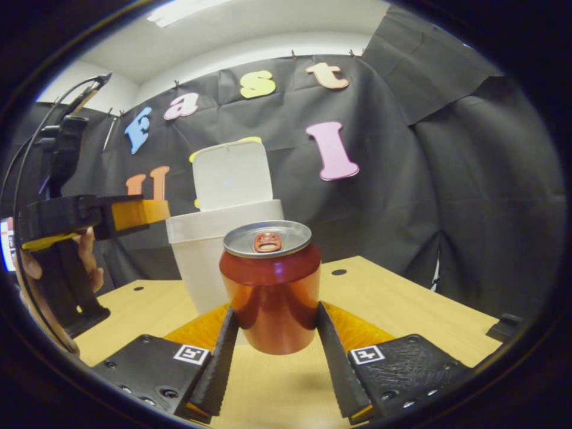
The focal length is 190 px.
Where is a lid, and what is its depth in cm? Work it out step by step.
Location: (270, 239)
Edge pixels: (224, 243), (311, 235)
Size in the image = √((311 - 224)² + (243 - 235)²) = 87 px
Physical size ≈ 5.2 cm
Depth = focal length · physical size / size in the image = 190 · 5.2 / 87 = 11.4 cm
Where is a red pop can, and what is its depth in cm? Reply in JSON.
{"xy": [270, 263], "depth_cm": 9.5}
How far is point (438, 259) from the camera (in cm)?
69.2
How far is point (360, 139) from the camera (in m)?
0.712
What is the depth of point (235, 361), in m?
0.246
